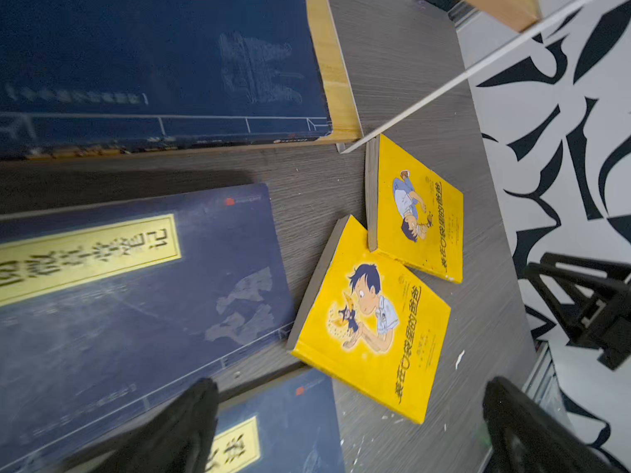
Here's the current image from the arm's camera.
> Which has fewer pixel columns between it and the image's left edge: the navy book @ 99,304 or the yellow cartoon book @ 370,322?
The navy book
> After the wrist spins the camera half a turn around its viewing axis, where would the yellow cartoon book @ 370,322 be relative to the navy book @ 99,304: left or right?
Left
